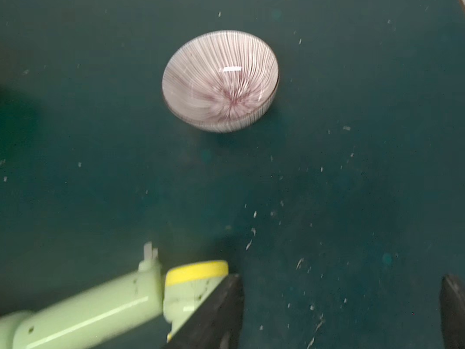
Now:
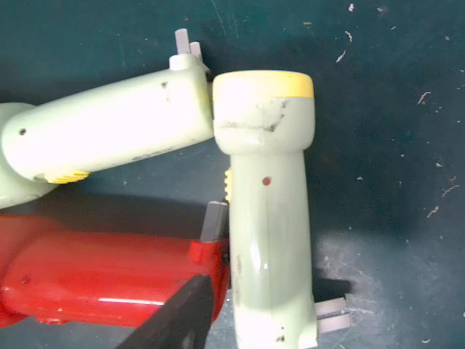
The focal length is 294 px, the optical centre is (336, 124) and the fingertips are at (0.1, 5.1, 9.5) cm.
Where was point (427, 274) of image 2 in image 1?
out of view
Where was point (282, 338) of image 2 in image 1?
out of view
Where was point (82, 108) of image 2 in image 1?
[77, 305]
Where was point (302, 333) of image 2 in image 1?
out of view
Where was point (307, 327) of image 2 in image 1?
out of view
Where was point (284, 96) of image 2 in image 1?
[209, 276]
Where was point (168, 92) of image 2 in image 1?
[136, 286]
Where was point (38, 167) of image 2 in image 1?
out of view
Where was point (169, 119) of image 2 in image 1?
[135, 304]
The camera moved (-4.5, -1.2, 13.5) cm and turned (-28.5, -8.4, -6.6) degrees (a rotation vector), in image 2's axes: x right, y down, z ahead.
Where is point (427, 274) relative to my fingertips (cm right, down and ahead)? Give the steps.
In image 1: out of view, so can't triangulate
Estimated depth ≈ 15.8 cm
Right of the camera ≈ 4.9 cm
Down from the camera ≈ 7.6 cm
Offset = (right, down, depth) - fingertips = (4.9, 7.6, 15.8) - (0.1, 5.1, 9.5) = (4.8, 2.5, 6.3) cm
Would closing now pinch that exact spot? no
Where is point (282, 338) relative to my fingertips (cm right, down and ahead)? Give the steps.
In image 1: out of view, so can't triangulate
Estimated depth ≈ 12.8 cm
Right of the camera ≈ -2.4 cm
Down from the camera ≈ 8.7 cm
Offset = (right, down, depth) - fingertips = (-2.4, 8.7, 12.8) - (0.1, 5.1, 9.5) = (-2.5, 3.6, 3.3) cm
Would closing now pinch that exact spot? no
